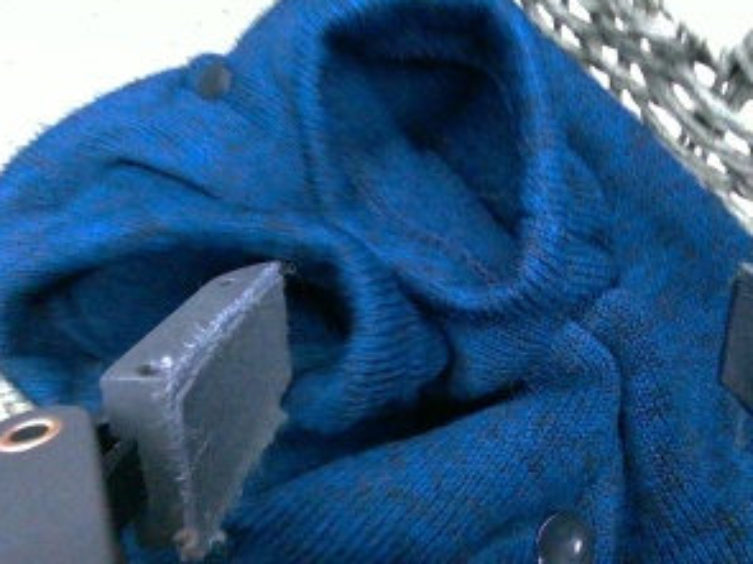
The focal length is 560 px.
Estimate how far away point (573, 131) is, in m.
0.136
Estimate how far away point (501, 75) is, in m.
0.113
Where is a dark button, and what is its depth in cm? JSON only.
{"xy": [560, 537], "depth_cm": 10.0}
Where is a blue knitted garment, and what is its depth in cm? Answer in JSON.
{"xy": [409, 156], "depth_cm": 13.0}
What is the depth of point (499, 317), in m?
0.108
